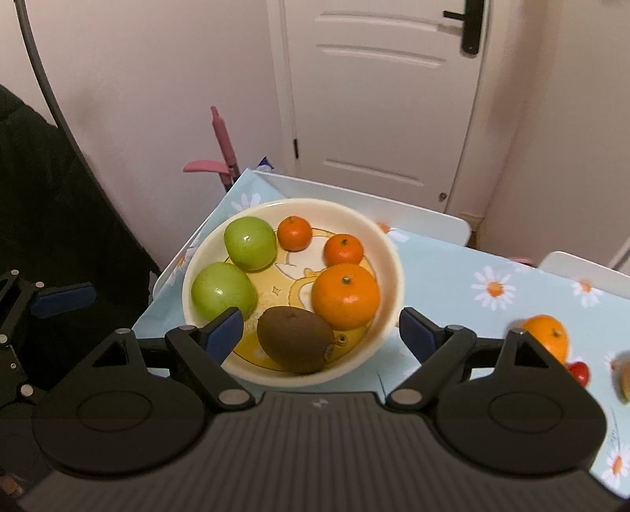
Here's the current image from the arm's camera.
Depth to the spot at pixel <163, 440>, please.
a. 39 mm
b. 67 mm
c. 23 mm
=> a
I want to know how far the kiwi at pixel <295, 340> is from the spot at pixel <338, 262>.
a. 439 mm
b. 260 mm
c. 155 mm
d. 92 mm
=> d
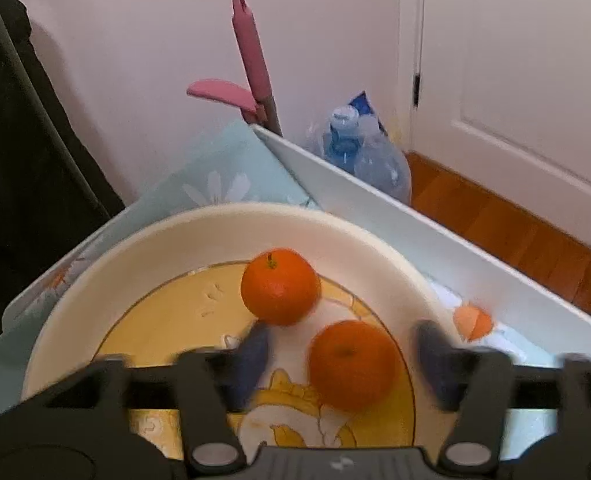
Depth to the cream plate at pixel <115, 266>, please.
a. 442 mm
b. 212 mm
=> b
I want to know how far the spot at pixel <578, 132> is from the cream plate at pixel <115, 266>.
a. 235 mm
b. 1079 mm
c. 503 mm
d. 110 mm
=> b
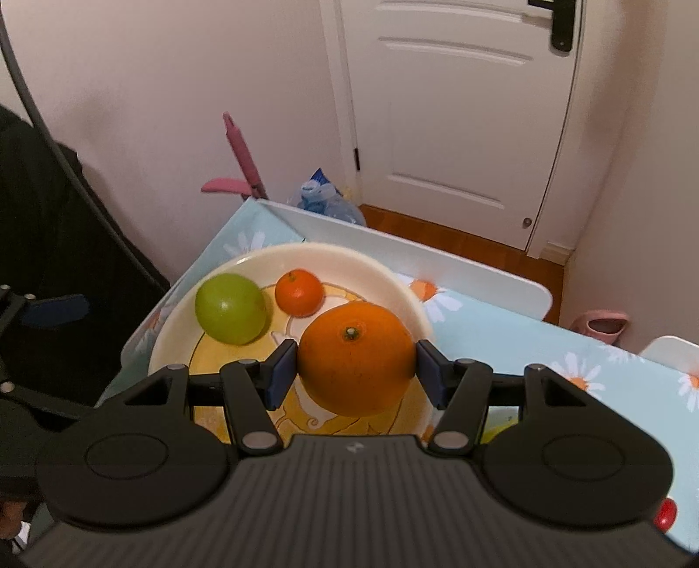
Depth to the spot at pixel <451, 428>, please.
a. 61 mm
b. 29 mm
=> a
I want to know how far the green apple at pixel <230, 307> is from the light blue daisy cloth at pixel <546, 345>.
a. 110 mm
b. 231 mm
=> b
